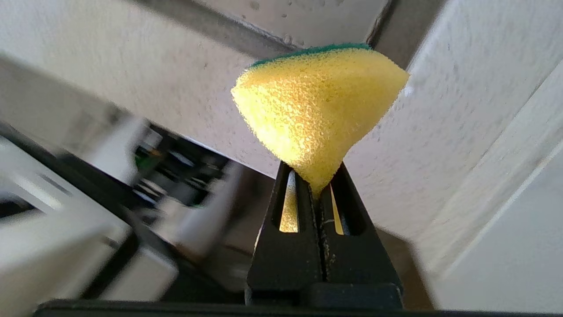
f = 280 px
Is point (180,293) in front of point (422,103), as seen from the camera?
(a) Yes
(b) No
(b)
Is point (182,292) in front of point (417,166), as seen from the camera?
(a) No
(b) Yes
(a)
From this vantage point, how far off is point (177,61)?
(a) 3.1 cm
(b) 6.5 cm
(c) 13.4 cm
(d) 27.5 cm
(d)
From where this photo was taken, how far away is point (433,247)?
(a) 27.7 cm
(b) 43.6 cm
(a)
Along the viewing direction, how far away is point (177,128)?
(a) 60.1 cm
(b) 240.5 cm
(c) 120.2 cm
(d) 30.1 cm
(d)
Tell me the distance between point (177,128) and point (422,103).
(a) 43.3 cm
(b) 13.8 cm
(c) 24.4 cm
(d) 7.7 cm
(c)
